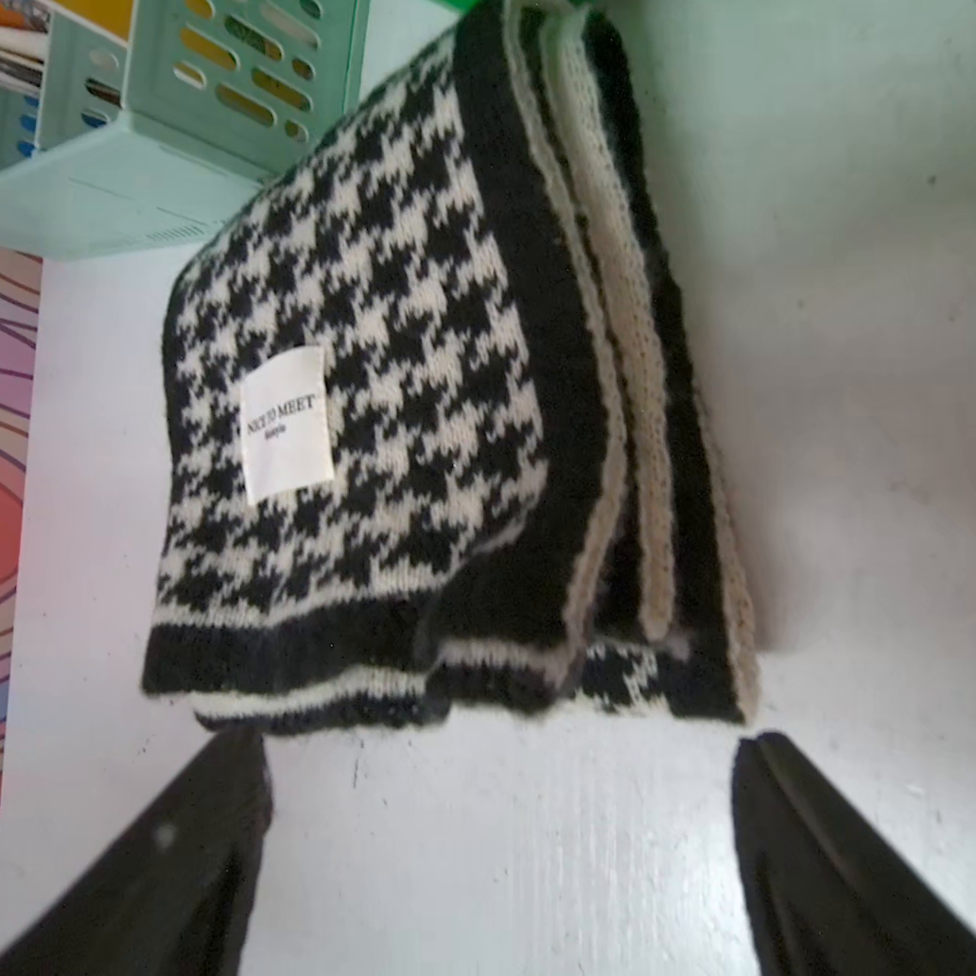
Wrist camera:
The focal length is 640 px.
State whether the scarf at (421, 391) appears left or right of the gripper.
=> From what I can see, left.
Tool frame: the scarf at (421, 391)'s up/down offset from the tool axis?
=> 12 mm up relative to the gripper axis.
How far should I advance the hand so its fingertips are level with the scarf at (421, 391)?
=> 100 mm or so.
